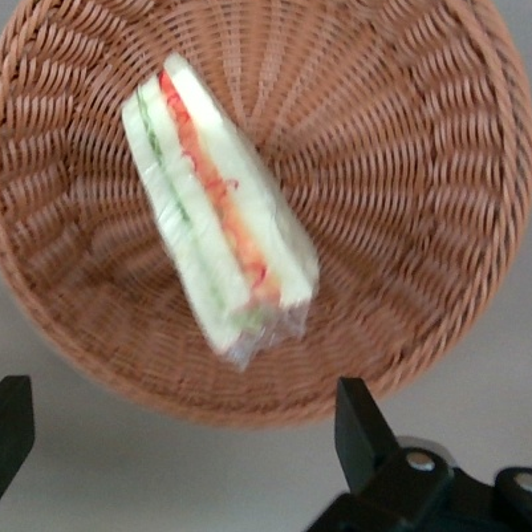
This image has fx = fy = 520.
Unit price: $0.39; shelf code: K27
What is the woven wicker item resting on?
A plain grey surface
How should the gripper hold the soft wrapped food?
Gently, without squashing it
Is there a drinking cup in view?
No, there is no cup in view.
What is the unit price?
$0.39
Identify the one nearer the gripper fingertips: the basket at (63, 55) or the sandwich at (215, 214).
the sandwich
